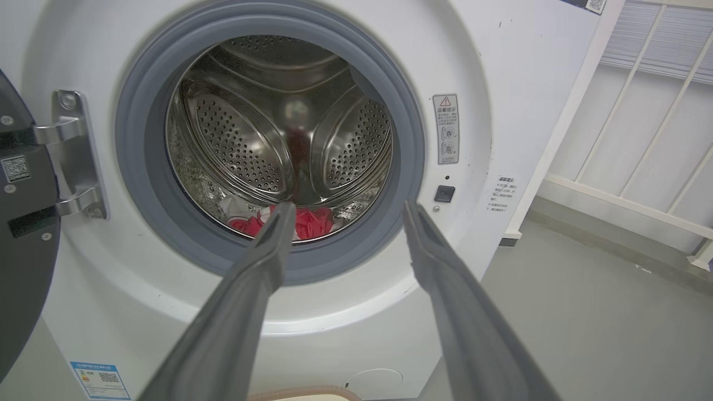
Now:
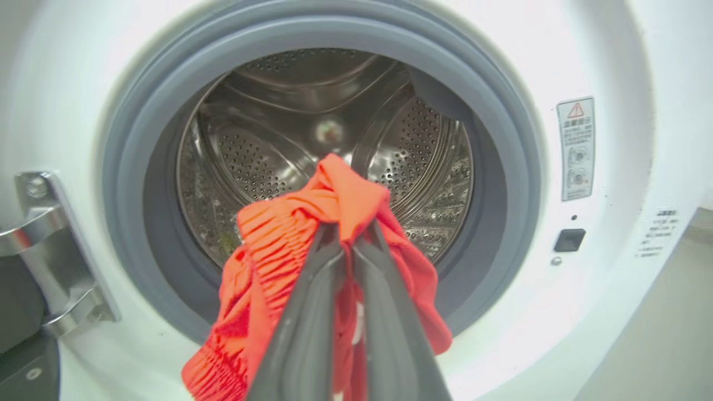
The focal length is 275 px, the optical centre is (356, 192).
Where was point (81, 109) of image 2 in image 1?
[114, 51]
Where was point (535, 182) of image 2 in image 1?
[420, 147]
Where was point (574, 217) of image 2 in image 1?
[447, 177]
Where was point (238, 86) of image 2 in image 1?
[219, 58]
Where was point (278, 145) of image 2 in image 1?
[250, 116]
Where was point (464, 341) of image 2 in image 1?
[373, 267]
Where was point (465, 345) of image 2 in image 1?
[374, 271]
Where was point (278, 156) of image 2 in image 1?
[249, 126]
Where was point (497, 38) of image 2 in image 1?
[394, 48]
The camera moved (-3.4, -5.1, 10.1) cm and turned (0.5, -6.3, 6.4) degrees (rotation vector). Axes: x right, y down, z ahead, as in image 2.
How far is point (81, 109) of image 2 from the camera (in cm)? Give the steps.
In image 1: (114, 51)
Lens distortion: too large to triangulate
Depth by eye ≈ 16.3 cm
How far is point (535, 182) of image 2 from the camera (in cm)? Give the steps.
In image 1: (420, 147)
Lens distortion: small
Corrected for the turn = (420, 147) rotated by (-0.5, 6.3, -6.4) degrees = (447, 139)
Shift in x = 447 - 535 = -88 px
Pixels from centre = 447 - 356 = 91 px
Depth = (focal length × move right - pixels from centre × move ahead) / shift = (275 × (-3.4) - 91 × 10.1) / (-88) = (-935 - 919.1) / (-88) = -1854.1 / (-88) = 21.1 cm
